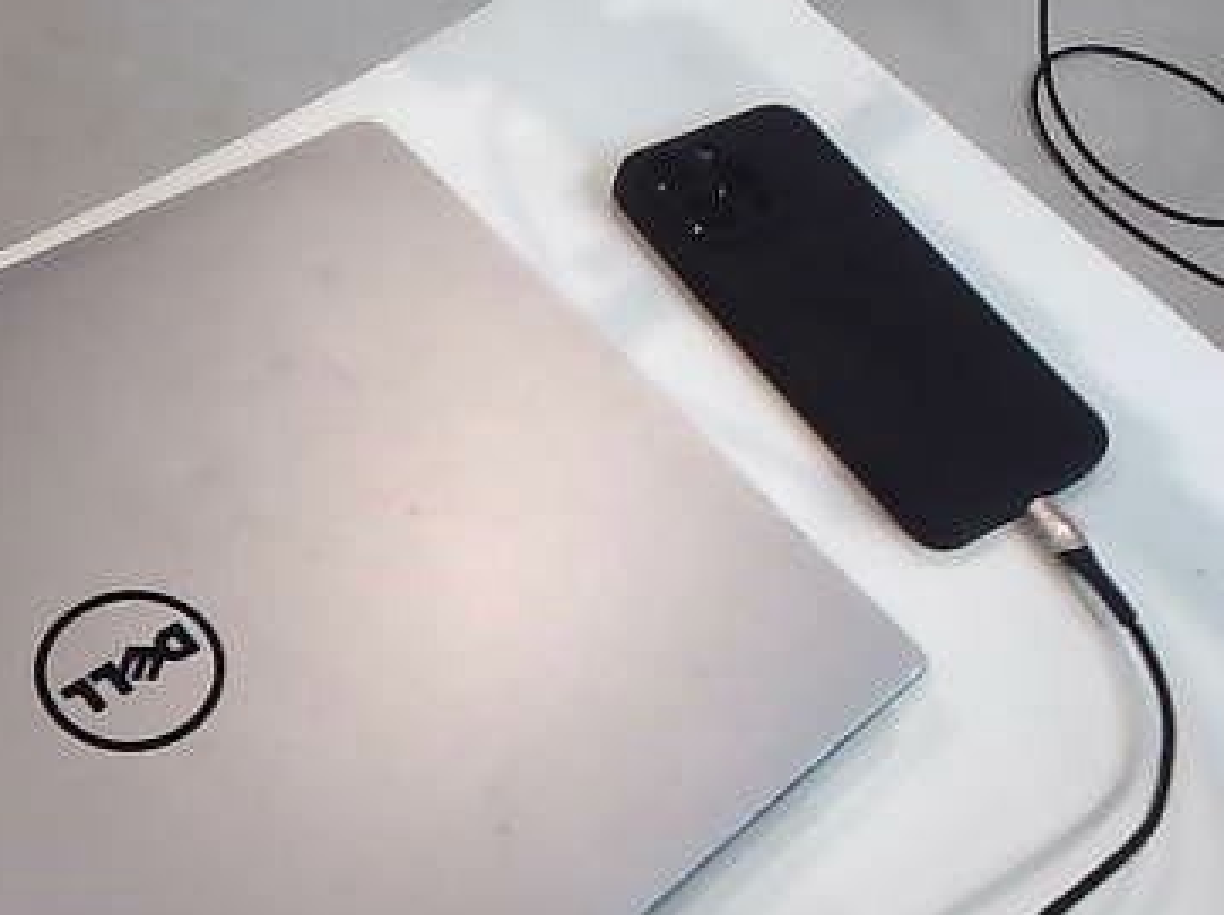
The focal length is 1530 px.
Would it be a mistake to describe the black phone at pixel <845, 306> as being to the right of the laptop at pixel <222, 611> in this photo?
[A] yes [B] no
[B]
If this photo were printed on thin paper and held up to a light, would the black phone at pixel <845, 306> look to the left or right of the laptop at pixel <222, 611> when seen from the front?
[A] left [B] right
[B]
